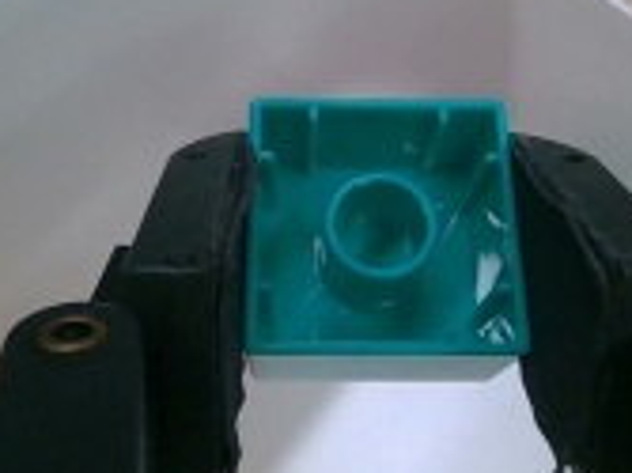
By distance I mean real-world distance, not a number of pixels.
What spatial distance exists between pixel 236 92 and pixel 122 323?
0.127m

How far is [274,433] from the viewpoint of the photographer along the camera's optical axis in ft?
0.747

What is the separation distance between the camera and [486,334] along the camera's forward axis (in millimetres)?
91

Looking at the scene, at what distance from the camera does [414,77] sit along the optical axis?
0.250 meters

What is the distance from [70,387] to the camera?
0.063 metres

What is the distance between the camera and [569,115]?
23.2 centimetres

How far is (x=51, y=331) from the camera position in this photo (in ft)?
0.227

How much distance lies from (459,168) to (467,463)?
15.5 cm

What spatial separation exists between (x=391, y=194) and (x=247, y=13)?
9.0 centimetres

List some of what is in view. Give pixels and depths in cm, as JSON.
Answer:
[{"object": "teal square plastic brick", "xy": [380, 244], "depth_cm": 9.7}]

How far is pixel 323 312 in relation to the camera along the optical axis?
95 mm

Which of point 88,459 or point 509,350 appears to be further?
point 509,350

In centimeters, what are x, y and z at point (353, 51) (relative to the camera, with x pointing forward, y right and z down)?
(22.7, 1.1, -5.2)

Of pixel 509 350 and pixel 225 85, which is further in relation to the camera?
pixel 225 85

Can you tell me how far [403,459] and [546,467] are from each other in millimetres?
40

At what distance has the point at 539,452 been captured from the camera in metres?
0.236

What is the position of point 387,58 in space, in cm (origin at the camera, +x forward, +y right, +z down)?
(23.8, 2.1, -5.2)

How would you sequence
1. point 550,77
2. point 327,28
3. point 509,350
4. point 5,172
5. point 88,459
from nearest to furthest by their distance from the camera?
point 88,459 < point 509,350 < point 5,172 < point 327,28 < point 550,77
